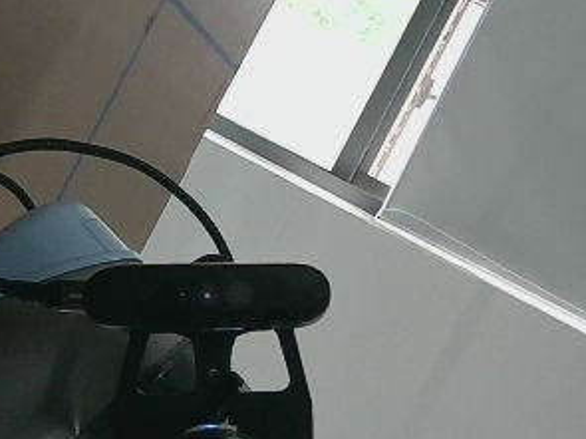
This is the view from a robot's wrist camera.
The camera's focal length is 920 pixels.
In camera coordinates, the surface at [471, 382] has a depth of 7.7 ft.
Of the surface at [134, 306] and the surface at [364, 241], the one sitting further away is the surface at [364, 241].
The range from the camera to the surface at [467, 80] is 8.1 ft.
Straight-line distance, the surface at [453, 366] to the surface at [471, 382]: 0.2 ft.
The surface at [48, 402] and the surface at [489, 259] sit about 6.8 ft from each other.
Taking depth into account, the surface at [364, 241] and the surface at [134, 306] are 6.8 ft apart.
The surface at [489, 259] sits 8.0 ft from the camera.
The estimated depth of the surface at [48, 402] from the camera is 1.5 ft.
